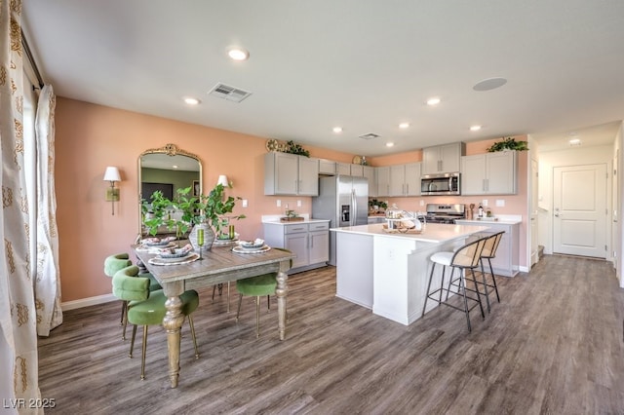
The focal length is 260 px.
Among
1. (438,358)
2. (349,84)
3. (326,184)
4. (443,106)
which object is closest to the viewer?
(438,358)

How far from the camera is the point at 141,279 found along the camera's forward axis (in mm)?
1716

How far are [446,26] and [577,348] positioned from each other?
2.80 meters

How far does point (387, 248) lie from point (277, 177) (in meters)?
2.46

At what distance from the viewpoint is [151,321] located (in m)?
1.82

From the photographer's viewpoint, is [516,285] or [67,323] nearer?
[67,323]

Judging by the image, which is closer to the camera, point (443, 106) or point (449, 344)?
point (449, 344)

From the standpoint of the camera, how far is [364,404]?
1.60 metres

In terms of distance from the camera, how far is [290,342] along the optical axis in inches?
90.3

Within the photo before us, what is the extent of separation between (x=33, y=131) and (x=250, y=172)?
8.48ft

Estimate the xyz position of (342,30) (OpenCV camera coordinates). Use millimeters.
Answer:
(213, -1230, 1789)

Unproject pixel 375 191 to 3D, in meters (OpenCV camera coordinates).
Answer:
(1.58, -0.40, 6.38)

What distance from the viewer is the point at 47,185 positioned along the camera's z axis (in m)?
2.48

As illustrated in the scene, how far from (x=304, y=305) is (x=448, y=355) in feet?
5.12

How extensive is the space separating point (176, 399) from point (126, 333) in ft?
3.83

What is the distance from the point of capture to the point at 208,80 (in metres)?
2.51

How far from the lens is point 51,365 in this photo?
6.46 ft

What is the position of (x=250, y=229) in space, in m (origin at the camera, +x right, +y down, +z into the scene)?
(-1.08, 0.38, 4.50)

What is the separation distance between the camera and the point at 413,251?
2.61 metres

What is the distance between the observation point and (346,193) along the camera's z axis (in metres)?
5.11

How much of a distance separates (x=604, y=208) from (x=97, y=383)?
838cm

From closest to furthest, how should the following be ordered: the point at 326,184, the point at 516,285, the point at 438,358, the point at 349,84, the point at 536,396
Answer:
the point at 536,396 → the point at 438,358 → the point at 349,84 → the point at 516,285 → the point at 326,184

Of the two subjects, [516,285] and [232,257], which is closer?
[232,257]
